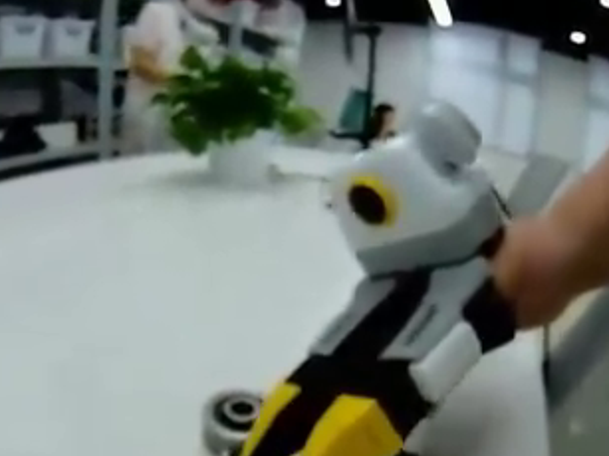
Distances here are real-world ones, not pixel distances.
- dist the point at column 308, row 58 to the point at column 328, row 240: 525.7 centimetres
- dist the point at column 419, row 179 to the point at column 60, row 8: 302.5 centimetres
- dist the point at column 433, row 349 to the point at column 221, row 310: 22.9 centimetres
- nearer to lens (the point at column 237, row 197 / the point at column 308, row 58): the point at column 237, row 197
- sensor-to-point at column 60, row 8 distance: 224.5 centimetres
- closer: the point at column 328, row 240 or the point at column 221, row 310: the point at column 221, row 310
